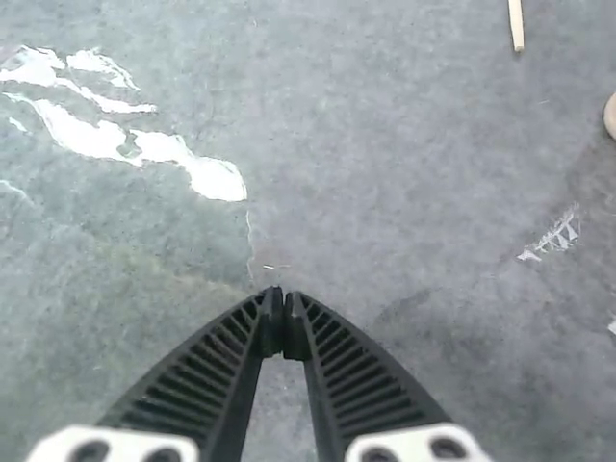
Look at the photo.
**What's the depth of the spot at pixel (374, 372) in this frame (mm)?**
It's 95 mm away.

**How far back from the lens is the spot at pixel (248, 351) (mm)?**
That's 104 mm.

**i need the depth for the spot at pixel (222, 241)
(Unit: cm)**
Around 19.7 cm.

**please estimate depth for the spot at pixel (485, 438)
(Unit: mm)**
Roughly 148 mm.

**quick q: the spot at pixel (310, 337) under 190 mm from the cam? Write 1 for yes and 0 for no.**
1

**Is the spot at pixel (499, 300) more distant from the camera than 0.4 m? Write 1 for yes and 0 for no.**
0

